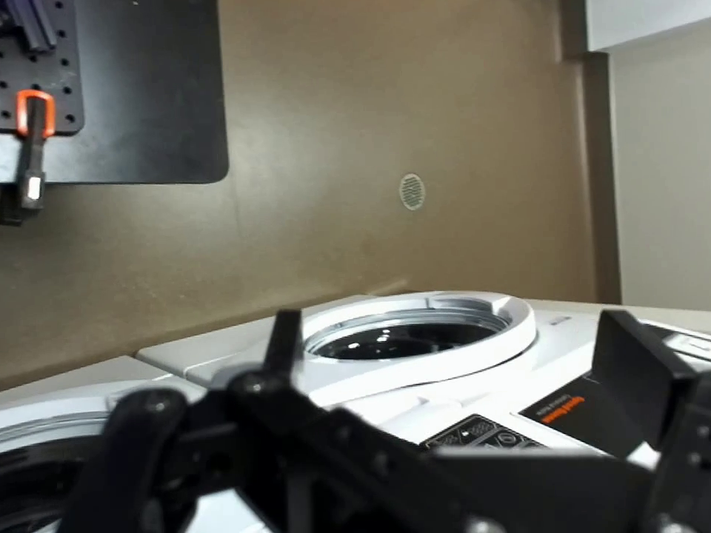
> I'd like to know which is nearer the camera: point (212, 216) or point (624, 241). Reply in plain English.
Point (212, 216) is nearer.
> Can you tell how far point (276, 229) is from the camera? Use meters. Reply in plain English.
I'd estimate 1.51 m.
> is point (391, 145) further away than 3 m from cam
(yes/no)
No.
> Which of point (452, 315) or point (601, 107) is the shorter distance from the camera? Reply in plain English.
Should be point (452, 315).
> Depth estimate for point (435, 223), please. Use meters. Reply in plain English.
Estimated at 1.94 m.
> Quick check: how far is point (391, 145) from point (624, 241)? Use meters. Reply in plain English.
Approximately 1.52 m.
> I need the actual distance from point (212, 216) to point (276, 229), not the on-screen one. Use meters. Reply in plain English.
I'd say 0.19 m.
